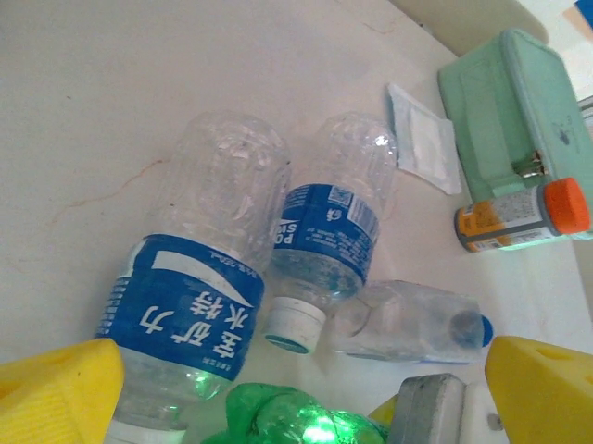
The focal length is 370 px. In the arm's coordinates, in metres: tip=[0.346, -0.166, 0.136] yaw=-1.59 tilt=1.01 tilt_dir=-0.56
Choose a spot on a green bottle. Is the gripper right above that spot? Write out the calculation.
Green bottle: pixel (266, 413)
Where the gripper would land: (205, 358)
Offset right in the image: about 0.034 m
Offset up in the image: about -0.023 m
Image right, in the arm's axes = (cos(yaw), sin(yaw)) = (cos(-1.59), sin(-1.59)) = (-0.019, -1.000)
Image up, in the arm's axes = (-sin(yaw), cos(yaw)) = (1.000, -0.019)
Move = offset right * image right + offset up * image up = 0.034 * (-0.019, -1.000) + (-0.023) * (1.000, -0.019) = (-0.024, -0.034) m
Goal = tip + move = (0.346, -0.166) + (-0.024, -0.034) = (0.322, -0.200) m
Length of the move = sqrt((-0.024)^2 + (-0.034)^2) = 0.042 m
Lined up (within 0.02 m)? 0.042 >= 0.02, so no
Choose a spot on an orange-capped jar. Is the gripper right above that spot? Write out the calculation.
Orange-capped jar: pixel (550, 210)
Where the gripper would land: (205, 358)
Offset right in the image: about 0.303 m
Offset up in the image: about 0.122 m
Image right, in the arm's axes = (cos(yaw), sin(yaw)) = (cos(-1.59), sin(-1.59)) = (-0.019, -1.000)
Image up, in the arm's axes = (-sin(yaw), cos(yaw)) = (1.000, -0.019)
Move = offset right * image right + offset up * image up = 0.303 * (-0.019, -1.000) + 0.122 * (1.000, -0.019) = (0.116, -0.305) m
Goal = tip + move = (0.346, -0.166) + (0.116, -0.305) = (0.462, -0.471) m
Length of the move = sqrt(0.116^2 + (-0.305)^2) = 0.326 m
Lined up (within 0.02 m)? 0.326 >= 0.02, so no
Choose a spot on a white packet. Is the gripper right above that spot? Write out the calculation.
White packet: pixel (424, 134)
Where the gripper would land: (205, 358)
Offset right in the image: about 0.255 m
Offset up in the image: about 0.227 m
Image right, in the arm's axes = (cos(yaw), sin(yaw)) = (cos(-1.59), sin(-1.59)) = (-0.019, -1.000)
Image up, in the arm's axes = (-sin(yaw), cos(yaw)) = (1.000, -0.019)
Move = offset right * image right + offset up * image up = 0.255 * (-0.019, -1.000) + 0.227 * (1.000, -0.019) = (0.222, -0.259) m
Goal = tip + move = (0.346, -0.166) + (0.222, -0.259) = (0.568, -0.425) m
Length of the move = sqrt(0.222^2 + (-0.259)^2) = 0.341 m
Lined up (within 0.02 m)? 0.341 >= 0.02, so no
